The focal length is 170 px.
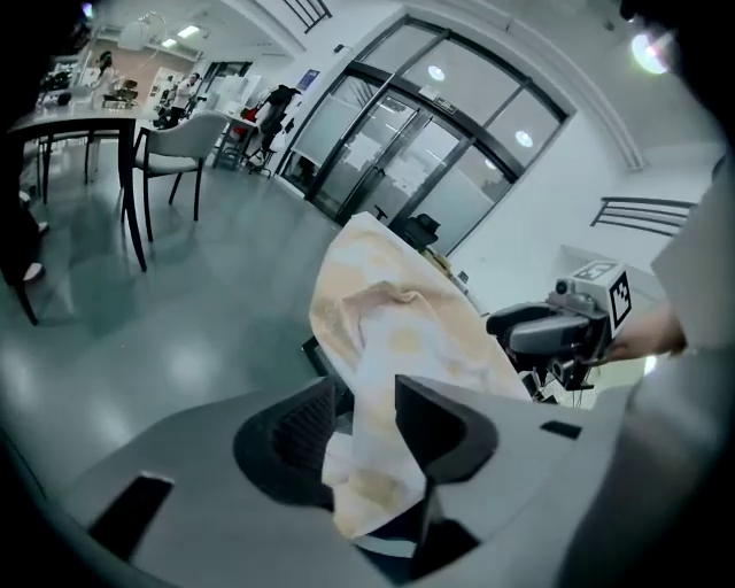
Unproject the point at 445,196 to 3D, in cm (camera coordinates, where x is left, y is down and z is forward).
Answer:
(-123.1, -146.7, 243.8)

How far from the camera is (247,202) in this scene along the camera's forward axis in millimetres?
1670

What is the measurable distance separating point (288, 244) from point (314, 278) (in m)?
0.496

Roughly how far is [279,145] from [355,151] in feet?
4.143

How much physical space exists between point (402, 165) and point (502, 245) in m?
1.989

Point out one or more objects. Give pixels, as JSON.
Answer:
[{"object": "cloth", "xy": [392, 346]}]

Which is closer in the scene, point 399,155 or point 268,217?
point 268,217

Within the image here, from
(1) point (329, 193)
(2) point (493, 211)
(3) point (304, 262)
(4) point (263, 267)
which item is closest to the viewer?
(4) point (263, 267)

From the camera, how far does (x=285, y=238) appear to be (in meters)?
1.671

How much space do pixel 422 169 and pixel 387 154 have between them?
0.610m

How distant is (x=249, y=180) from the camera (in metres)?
2.104

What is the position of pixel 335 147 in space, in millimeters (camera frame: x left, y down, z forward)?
(542, -2432, 2468)

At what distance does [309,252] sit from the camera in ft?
5.867

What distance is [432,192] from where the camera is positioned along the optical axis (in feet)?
8.083

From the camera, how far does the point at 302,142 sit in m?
2.625

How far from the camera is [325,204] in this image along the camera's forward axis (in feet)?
9.768

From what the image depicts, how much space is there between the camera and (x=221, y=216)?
122.5cm

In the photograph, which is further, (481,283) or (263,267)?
(481,283)
